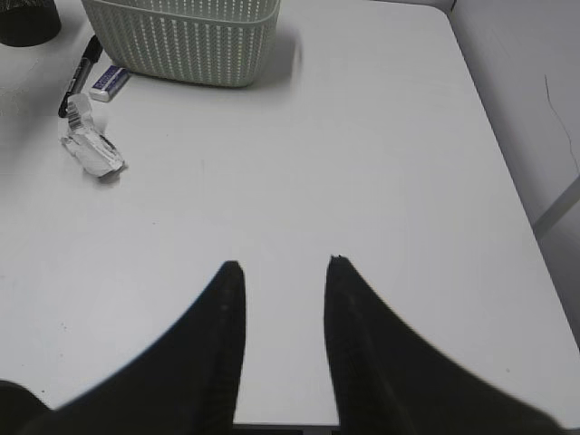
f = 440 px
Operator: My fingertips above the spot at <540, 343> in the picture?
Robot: yes
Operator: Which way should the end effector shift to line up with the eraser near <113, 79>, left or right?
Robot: left
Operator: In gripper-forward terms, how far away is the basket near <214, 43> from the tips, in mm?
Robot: 385
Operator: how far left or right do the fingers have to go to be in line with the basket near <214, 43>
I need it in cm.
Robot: left: 6.8
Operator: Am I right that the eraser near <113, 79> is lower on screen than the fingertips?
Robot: no
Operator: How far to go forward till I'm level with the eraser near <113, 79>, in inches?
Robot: 16.0
